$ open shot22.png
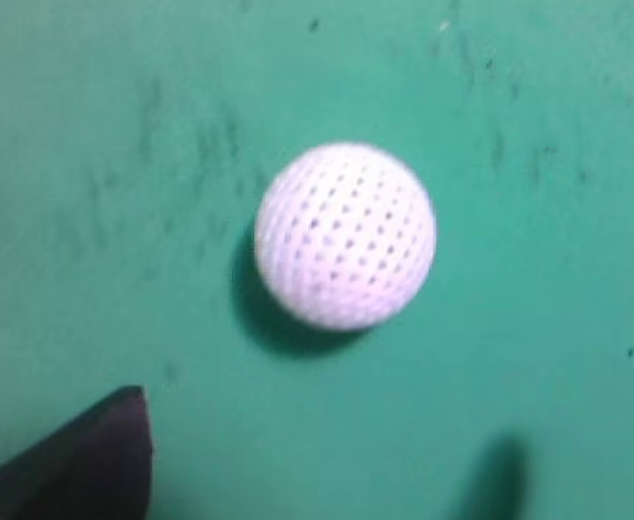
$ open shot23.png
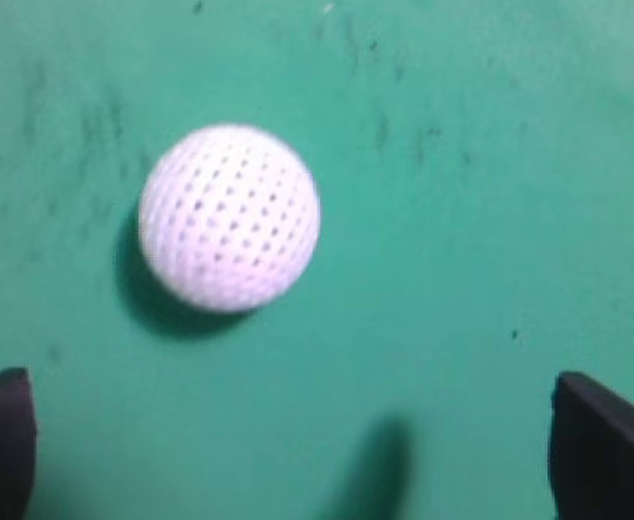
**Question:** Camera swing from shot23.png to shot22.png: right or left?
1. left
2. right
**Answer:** 1

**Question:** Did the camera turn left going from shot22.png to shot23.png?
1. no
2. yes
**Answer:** 1

